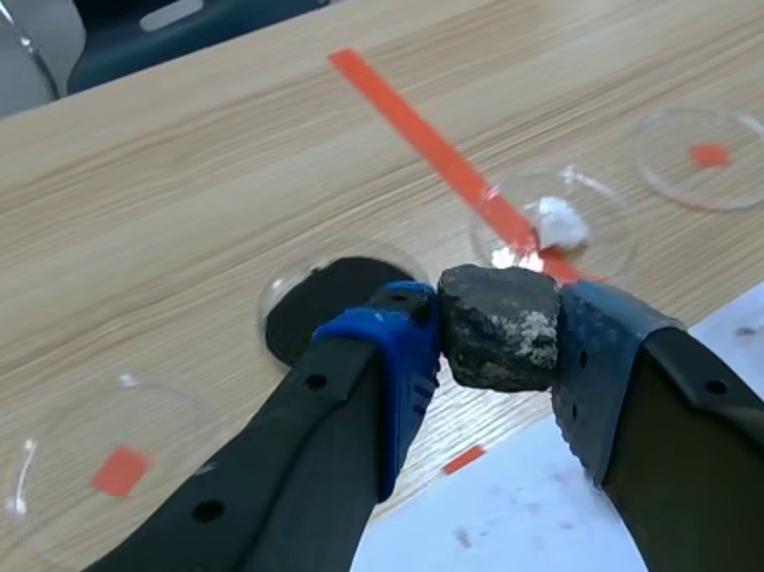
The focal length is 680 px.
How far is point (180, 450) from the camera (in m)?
0.297
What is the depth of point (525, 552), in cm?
26.7
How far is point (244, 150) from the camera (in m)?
0.421
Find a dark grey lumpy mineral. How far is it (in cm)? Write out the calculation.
Position in the image: (499, 312)
Edges: (442, 329), (556, 329)
Apparent size = 556 - 442 = 114 px
True size ≈ 2.3 cm
Distance = focal length * true size / apparent size = 680 * 2.3 / 114 = 13.7 cm
